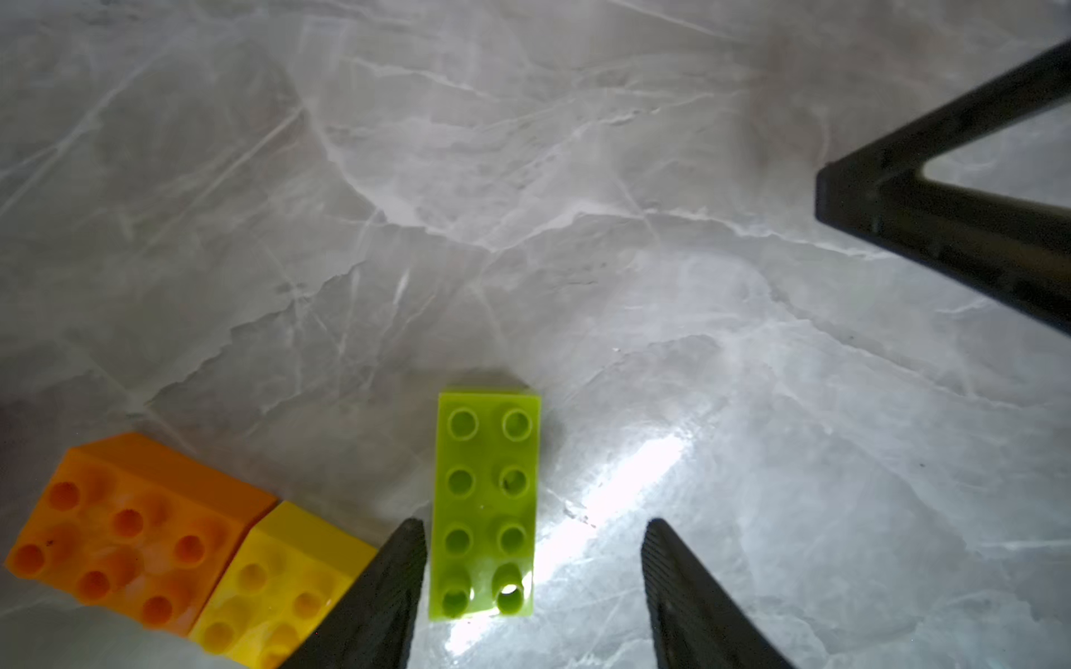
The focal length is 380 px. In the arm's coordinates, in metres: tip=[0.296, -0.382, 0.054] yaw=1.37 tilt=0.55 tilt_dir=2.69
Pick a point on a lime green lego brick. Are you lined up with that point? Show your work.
Lime green lego brick: at (486, 503)
Where the gripper would land: (524, 512)
Error right in the picture ≈ -0.011 m
Error up in the picture ≈ 0.004 m
Picture right, in the arm's axes = (cos(yaw), sin(yaw)) = (cos(1.37), sin(1.37)) = (0.199, 0.980)
Picture up, in the arm's axes = (-sin(yaw), cos(yaw)) = (-0.980, 0.199)
Move = error right · picture right + error up · picture up = -0.011 · (0.199, 0.980) + 0.004 · (-0.980, 0.199) = (-0.006, -0.010) m
Goal = tip + move = (0.296, -0.382) + (-0.006, -0.010) = (0.290, -0.392) m
Distance to move = √((-0.006)² + (-0.010)²) = 0.012 m
Lined up (within 0.02 m)? 0.012 < 0.02, so yes
